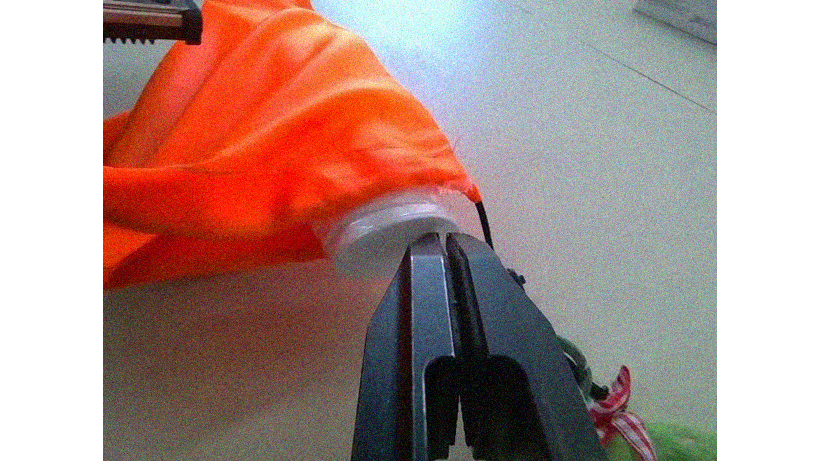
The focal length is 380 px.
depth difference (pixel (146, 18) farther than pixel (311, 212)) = 3.1 centimetres
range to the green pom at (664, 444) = 10.2 centimetres
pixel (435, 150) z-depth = 10.9 centimetres
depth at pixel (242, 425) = 9.8 centimetres
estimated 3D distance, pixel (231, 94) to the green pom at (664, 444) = 17.6 centimetres
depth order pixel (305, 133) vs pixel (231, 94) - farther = Pixel (231, 94)
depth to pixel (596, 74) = 29.1 centimetres
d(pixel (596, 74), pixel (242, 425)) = 31.9 centimetres
